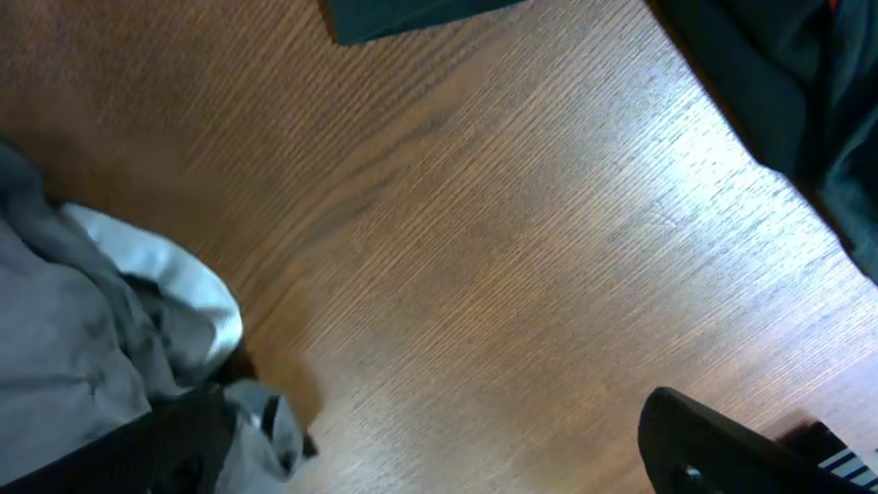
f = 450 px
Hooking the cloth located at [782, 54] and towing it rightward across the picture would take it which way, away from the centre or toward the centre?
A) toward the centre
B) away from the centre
B
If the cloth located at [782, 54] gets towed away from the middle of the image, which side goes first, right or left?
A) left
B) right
B
